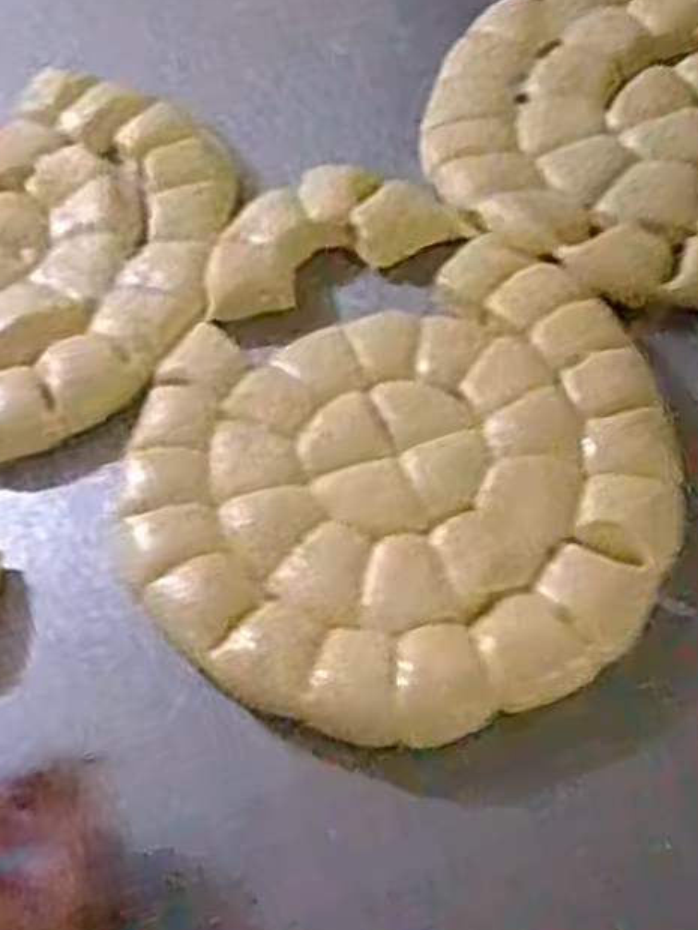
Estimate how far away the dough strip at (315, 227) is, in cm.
62.3
